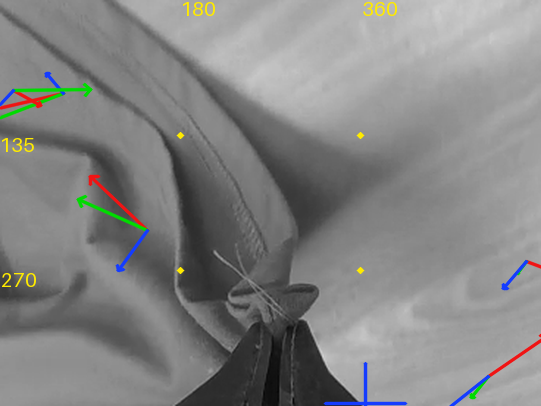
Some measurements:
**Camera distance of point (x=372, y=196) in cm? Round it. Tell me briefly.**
The z-distance from the camera to point (x=372, y=196) is 23 cm.

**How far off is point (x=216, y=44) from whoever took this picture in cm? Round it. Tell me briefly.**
The camera sees point (x=216, y=44) at a depth of 23 cm.

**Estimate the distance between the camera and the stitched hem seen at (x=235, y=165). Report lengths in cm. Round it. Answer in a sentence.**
From where the picture was taken, the stitched hem seen at (x=235, y=165) is about 24 cm away.

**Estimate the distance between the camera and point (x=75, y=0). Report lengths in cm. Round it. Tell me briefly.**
Looking through the camera, point (x=75, y=0) is about 25 cm away.

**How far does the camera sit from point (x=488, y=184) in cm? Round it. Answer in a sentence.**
In this image, the depth of point (x=488, y=184) is roughly 22 cm.

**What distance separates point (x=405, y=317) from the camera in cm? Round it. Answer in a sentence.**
From the viewpoint of this photo, point (x=405, y=317) is 23 cm away.

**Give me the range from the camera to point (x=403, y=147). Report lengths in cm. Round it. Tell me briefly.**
The camera is separated from point (x=403, y=147) by 22 cm.

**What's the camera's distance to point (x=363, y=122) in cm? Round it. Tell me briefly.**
The distance between the lens and point (x=363, y=122) is 22 cm.

